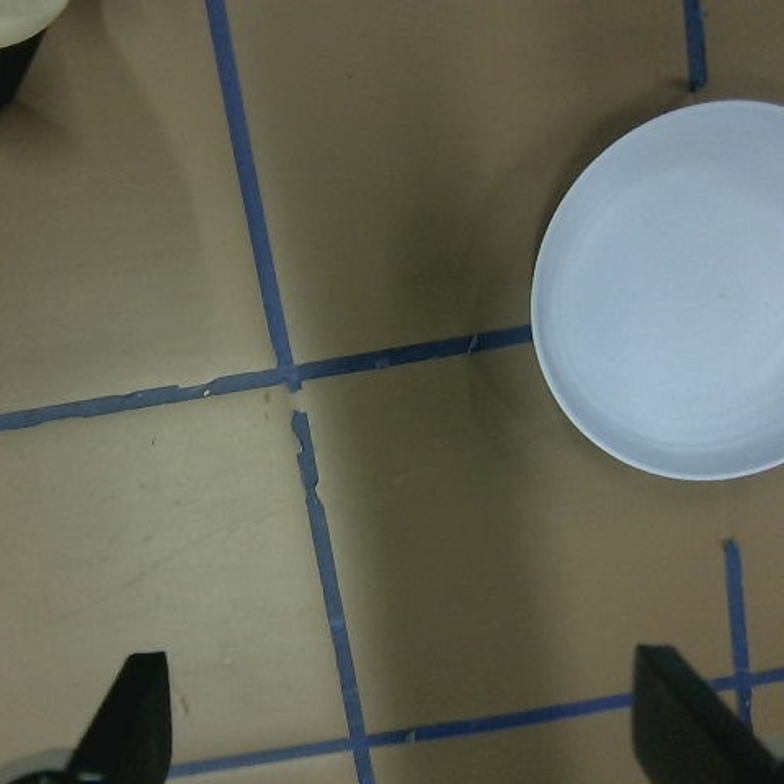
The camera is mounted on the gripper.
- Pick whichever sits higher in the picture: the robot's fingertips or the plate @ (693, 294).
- The plate @ (693, 294)
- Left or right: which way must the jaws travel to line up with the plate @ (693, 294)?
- Right
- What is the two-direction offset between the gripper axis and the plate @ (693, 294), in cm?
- Right 18.3 centimetres, up 8.3 centimetres
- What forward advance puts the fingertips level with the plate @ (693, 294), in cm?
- 27.1 centimetres
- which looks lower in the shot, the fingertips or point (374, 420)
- The fingertips
